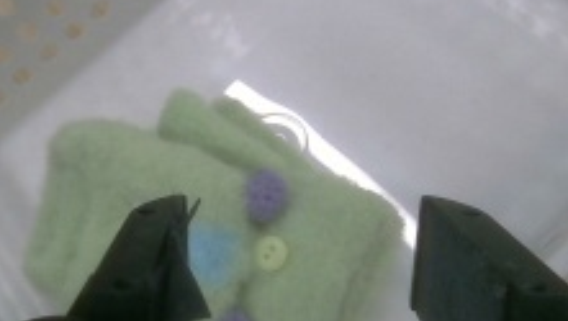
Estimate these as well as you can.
(1) What distance is the spot at (x=271, y=50) from the camera at? Use a full sentence.
Solution: The depth of the spot at (x=271, y=50) is 0.251 metres.
(2) How far apart are the green fuzzy toy at (x=222, y=240) and the spot at (x=307, y=119) in real space, point to point? Use a full sentence.
Solution: The 3D distance between the green fuzzy toy at (x=222, y=240) and the spot at (x=307, y=119) comes to 0.082 metres.
(3) Distance of the spot at (x=307, y=119) from camera < 0.49 metres? (yes/no)
Solution: Yes.
